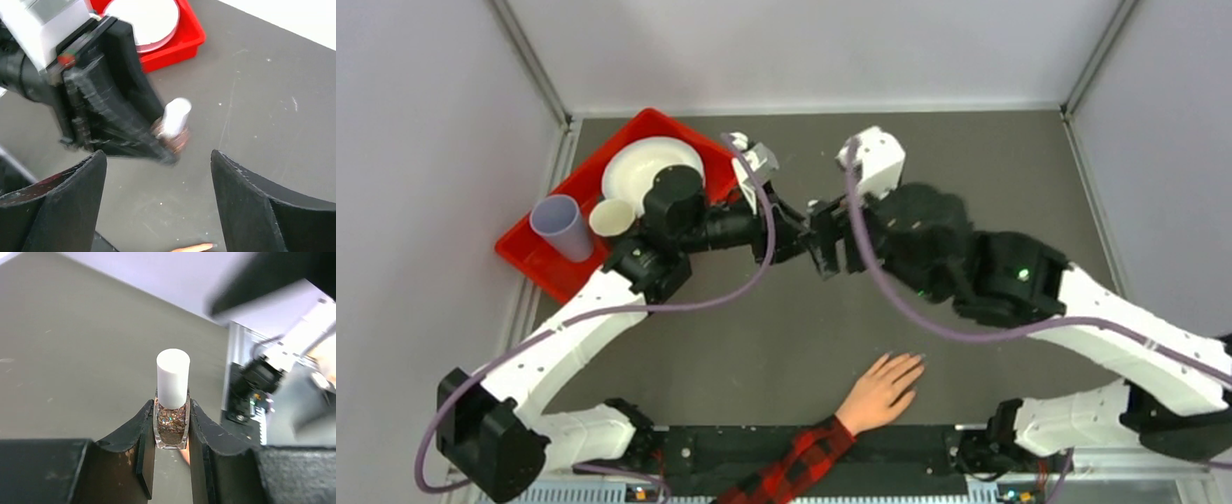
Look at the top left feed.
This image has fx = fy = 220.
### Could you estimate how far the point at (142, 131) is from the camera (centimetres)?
17.4 centimeters

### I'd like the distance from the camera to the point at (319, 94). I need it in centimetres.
54.0 centimeters

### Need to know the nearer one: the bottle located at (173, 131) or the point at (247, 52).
The bottle located at (173, 131)

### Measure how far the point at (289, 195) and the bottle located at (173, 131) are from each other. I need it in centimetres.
11.0 centimeters

